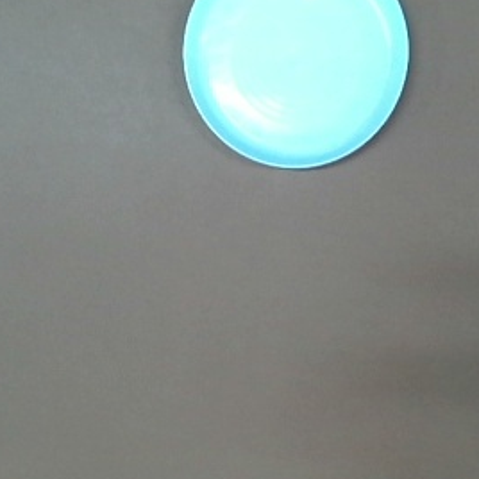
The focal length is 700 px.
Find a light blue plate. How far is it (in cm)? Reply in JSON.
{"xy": [297, 43], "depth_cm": 57.6}
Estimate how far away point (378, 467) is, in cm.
64.1
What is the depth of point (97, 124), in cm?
60.3
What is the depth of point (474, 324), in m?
0.615
